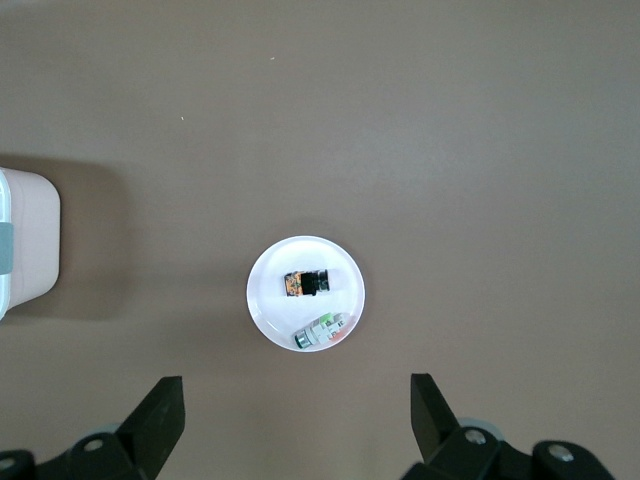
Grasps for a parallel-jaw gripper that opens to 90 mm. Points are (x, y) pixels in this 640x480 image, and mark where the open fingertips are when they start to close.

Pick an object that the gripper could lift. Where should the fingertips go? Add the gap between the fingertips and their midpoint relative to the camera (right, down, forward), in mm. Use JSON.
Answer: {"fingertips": [[306, 263], [309, 298]], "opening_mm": 56, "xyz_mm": [-23, 62, 611]}

